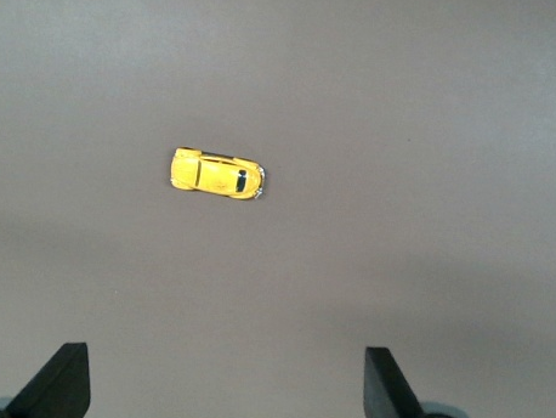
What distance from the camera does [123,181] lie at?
1.869 ft

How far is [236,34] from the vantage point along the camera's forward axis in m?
0.54

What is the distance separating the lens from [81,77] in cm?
54.8

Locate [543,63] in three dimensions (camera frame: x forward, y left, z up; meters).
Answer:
(0.530, -0.300, 0.164)

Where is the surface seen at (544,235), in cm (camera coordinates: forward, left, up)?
(56.4, -31.4, -3.0)

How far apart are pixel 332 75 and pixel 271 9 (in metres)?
0.10

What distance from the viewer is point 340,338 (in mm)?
595

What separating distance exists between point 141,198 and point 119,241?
2.43 inches

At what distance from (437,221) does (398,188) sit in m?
0.06

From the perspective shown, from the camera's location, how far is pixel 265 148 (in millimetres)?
558

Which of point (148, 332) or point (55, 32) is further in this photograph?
point (148, 332)

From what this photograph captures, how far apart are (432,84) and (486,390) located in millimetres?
381

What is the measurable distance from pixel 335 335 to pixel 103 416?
12.83 inches

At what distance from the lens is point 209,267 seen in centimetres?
58.5

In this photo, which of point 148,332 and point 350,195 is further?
point 148,332

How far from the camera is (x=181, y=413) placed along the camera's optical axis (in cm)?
62.1

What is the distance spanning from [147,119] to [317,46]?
0.22m

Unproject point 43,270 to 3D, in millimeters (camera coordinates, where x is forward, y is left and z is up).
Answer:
(593, 301, -78)

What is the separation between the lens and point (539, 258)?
1.868 feet

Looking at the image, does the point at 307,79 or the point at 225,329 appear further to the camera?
the point at 225,329

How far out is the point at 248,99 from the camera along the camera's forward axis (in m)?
0.55
